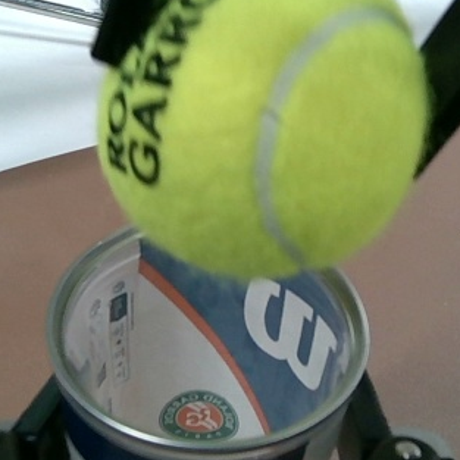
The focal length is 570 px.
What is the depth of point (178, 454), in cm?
11.5
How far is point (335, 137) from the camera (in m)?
0.110
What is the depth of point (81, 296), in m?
0.154
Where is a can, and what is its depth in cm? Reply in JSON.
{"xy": [206, 385], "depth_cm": 18.9}
